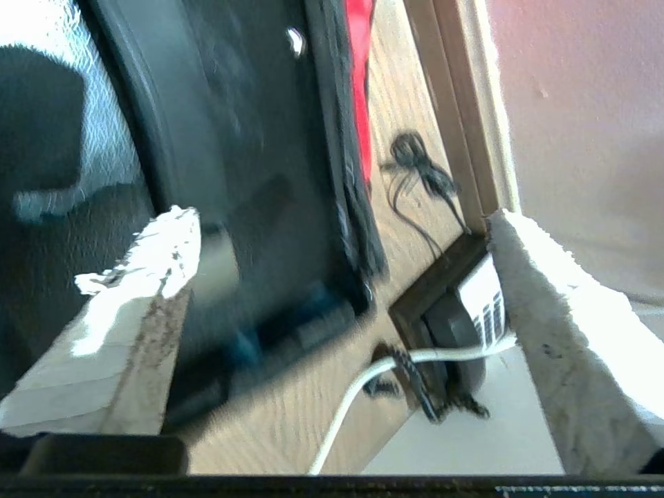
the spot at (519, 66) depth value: 40 centimeters.
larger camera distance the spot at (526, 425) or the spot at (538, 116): The spot at (526, 425).
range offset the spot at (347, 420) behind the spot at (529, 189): 8 centimeters.
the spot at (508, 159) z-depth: 48 centimeters.
